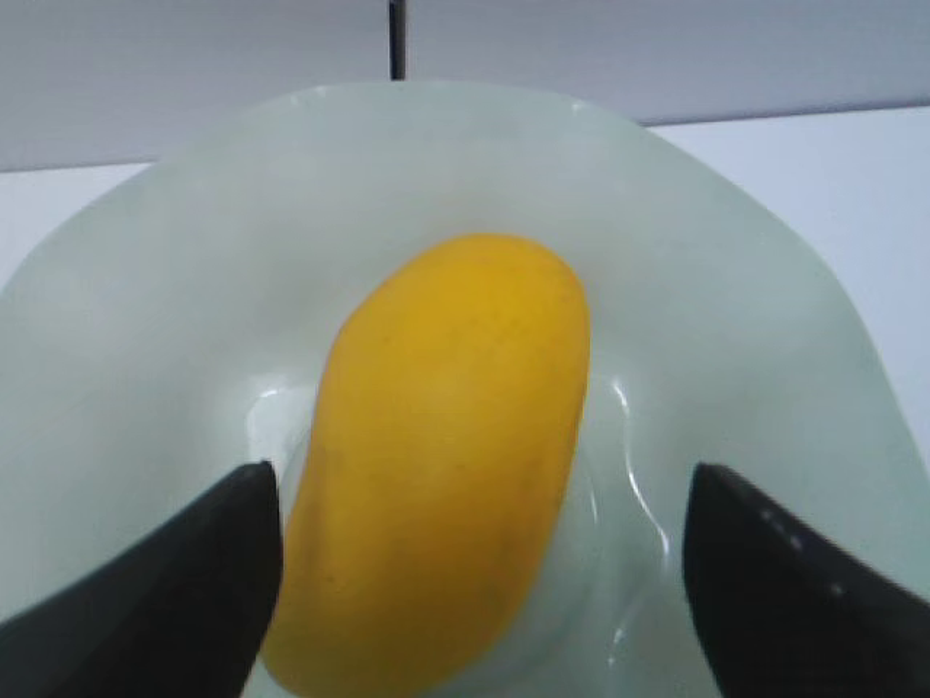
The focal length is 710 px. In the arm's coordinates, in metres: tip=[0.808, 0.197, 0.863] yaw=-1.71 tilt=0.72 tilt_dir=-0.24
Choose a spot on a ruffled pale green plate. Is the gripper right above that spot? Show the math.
Ruffled pale green plate: pixel (727, 291)
Going straight down, the gripper lands at: (465, 545)
Offset right in the picture ≈ 0.066 m
Offset up in the picture ≈ 0.062 m
Picture right, in the arm's axes = (cos(yaw), sin(yaw)) = (cos(-1.71), sin(-1.71)) = (-0.139, -0.990)
Picture up, in the arm's axes = (-sin(yaw), cos(yaw)) = (0.990, -0.139)
Move = offset right · picture right + offset up · picture up = 0.066 · (-0.139, -0.990) + 0.062 · (0.990, -0.139) = (0.052, -0.074) m
New position = tip + move = (0.808, 0.197) + (0.052, -0.074) = (0.860, 0.123) m
Distance to move = √(0.052² + (-0.074)²) = 0.090 m
Lined up (within 0.02 m)? 0.090 ≥ 0.02, so no
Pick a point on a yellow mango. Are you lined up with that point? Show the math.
Yellow mango: pixel (452, 438)
Going straight down, the gripper lands at: (465, 545)
Offset right in the picture ≈ -0.003 m
Offset up in the picture ≈ 0.022 m
Picture right, in the arm's axes = (cos(yaw), sin(yaw)) = (cos(-1.71), sin(-1.71)) = (-0.139, -0.990)
Picture up, in the arm's axes = (-sin(yaw), cos(yaw)) = (0.990, -0.139)
Move = offset right · picture right + offset up · picture up = -0.003 · (-0.139, -0.990) + 0.022 · (0.990, -0.139) = (0.022, 0.000) m
New position = tip + move = (0.808, 0.197) + (0.022, 0.000) = (0.830, 0.197) m
Distance to move = √(0.022² + 0.000²) = 0.022 m
Lined up (within 0.02 m)? 0.022 ≥ 0.02, so no
